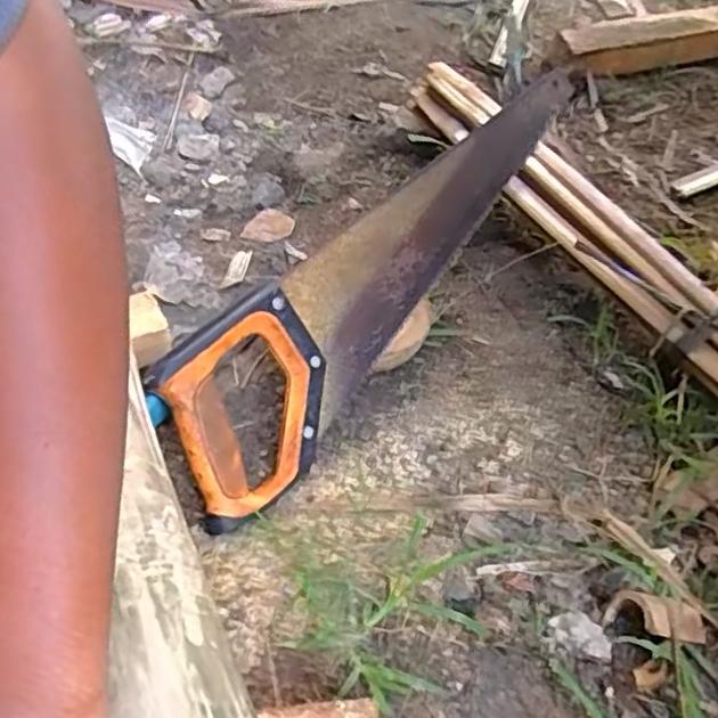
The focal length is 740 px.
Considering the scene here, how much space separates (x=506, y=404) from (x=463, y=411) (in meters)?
0.041

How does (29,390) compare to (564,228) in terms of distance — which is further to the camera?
(564,228)

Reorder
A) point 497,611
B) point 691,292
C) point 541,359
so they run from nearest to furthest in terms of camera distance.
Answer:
point 497,611 < point 691,292 < point 541,359

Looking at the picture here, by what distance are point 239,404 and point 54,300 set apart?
0.363 metres

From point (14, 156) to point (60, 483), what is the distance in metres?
0.113

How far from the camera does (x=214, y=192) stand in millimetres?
764

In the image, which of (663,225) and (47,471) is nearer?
(47,471)

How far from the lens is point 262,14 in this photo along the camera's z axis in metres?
0.962

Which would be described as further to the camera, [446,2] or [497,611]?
[446,2]

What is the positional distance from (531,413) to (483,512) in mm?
119

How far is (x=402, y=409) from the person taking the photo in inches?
25.03

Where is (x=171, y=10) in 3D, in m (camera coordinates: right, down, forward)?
(-0.239, -0.444, 0.942)

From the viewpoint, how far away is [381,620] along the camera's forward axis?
1.663ft

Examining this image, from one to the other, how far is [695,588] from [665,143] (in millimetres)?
592

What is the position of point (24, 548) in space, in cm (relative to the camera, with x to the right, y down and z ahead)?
(-11.3, 6.4, 25.0)

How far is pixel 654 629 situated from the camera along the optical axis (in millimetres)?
500

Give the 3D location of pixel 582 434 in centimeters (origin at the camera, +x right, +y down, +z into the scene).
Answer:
(19.3, 6.5, 63.8)

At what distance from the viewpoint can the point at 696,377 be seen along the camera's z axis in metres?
0.626

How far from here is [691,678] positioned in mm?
512

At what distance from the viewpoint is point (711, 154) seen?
912 mm

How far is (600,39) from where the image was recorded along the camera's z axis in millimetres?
941

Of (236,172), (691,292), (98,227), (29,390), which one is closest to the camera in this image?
(29,390)

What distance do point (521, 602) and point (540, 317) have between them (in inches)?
11.53
